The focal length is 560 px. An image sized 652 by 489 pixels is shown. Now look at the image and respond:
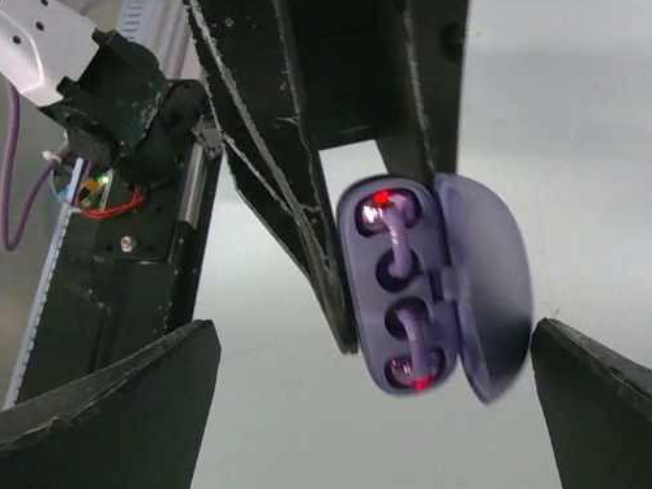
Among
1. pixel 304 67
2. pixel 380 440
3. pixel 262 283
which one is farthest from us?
pixel 262 283

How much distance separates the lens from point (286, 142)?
150mm

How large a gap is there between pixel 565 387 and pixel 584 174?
0.435 m

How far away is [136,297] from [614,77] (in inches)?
19.77

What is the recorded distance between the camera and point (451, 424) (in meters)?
0.432

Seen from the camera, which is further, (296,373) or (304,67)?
(296,373)

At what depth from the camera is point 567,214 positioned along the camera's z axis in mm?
487

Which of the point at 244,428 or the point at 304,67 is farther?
the point at 244,428

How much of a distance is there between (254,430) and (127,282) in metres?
0.181

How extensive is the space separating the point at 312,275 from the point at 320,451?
0.311 m

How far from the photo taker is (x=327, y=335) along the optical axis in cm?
47.7

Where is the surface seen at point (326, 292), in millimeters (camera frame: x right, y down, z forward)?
(0, 14, 160)

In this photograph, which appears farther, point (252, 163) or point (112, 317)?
point (112, 317)

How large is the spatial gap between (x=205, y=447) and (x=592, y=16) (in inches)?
22.10

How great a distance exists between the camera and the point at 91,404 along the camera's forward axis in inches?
3.55

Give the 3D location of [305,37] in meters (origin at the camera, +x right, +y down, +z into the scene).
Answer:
(-0.006, -0.061, 0.170)

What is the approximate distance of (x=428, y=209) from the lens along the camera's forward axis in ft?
0.483

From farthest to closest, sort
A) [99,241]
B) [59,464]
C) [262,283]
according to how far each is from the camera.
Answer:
[99,241], [262,283], [59,464]

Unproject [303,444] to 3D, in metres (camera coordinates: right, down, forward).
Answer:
(-0.018, 0.160, 0.446)

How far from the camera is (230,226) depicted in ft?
1.756

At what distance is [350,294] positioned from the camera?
0.505 feet

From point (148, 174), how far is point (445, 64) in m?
0.427

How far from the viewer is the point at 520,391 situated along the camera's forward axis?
433mm
